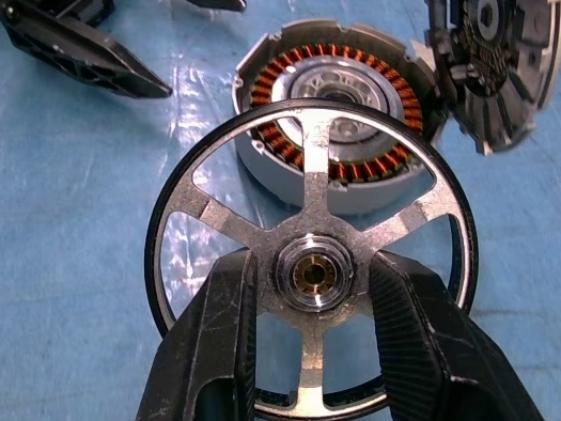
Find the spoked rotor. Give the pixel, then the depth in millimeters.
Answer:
[311, 269], 99 millimeters

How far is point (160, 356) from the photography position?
0.064 m

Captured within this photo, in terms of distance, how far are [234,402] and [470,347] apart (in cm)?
3.6

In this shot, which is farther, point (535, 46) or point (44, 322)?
point (44, 322)

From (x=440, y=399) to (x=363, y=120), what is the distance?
0.059 metres

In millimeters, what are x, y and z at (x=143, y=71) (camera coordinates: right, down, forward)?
(-59, -60, 182)

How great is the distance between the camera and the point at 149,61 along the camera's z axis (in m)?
0.232

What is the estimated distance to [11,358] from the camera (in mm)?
153

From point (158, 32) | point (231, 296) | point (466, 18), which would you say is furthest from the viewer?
point (158, 32)

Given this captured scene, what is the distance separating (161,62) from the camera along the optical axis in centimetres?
23.3

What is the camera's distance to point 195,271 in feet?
0.581

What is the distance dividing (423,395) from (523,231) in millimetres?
169

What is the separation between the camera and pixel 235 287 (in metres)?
0.076

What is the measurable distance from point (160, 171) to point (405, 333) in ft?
0.505

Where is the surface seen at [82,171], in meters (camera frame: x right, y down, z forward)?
(-0.093, -0.018, 0.195)

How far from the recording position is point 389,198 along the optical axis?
18.3 cm

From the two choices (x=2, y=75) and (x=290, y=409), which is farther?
(x=2, y=75)

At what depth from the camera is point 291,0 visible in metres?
0.271
